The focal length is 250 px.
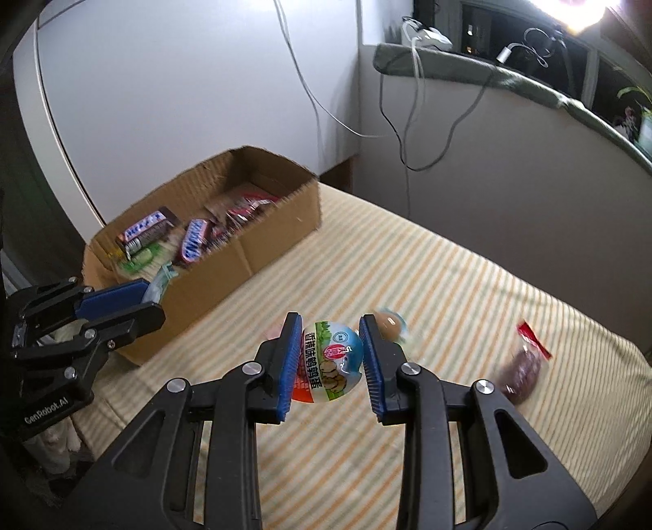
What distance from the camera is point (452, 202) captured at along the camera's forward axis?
0.56 m

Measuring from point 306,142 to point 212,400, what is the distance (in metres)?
0.54

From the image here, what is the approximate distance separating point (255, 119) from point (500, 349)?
48.2 cm

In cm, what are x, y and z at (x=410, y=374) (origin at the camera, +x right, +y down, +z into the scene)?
(2.8, 3.9, 7.4)

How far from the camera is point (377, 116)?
1.803 ft

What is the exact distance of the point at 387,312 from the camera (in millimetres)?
197

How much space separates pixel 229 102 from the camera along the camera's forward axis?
332mm

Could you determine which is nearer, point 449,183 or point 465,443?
point 465,443

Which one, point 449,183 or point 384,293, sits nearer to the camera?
point 384,293

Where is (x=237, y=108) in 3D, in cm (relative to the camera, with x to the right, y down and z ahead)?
(-15.1, -25.0, 35.0)

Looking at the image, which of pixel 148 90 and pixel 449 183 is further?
pixel 449 183

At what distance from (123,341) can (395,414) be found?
0.13 meters

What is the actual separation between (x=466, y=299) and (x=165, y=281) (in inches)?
9.54

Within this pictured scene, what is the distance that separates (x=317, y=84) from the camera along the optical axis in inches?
17.37

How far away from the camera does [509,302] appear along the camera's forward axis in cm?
19.8

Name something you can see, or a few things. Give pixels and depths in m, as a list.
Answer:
- round snack pack (331, 360): 0.102 m
- bed (468, 285): 0.217 m
- red-ended wrapped snack (523, 365): 0.132 m
- egg-shaped sweet (389, 322): 0.188 m

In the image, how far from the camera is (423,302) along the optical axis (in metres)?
0.21

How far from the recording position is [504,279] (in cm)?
21.6
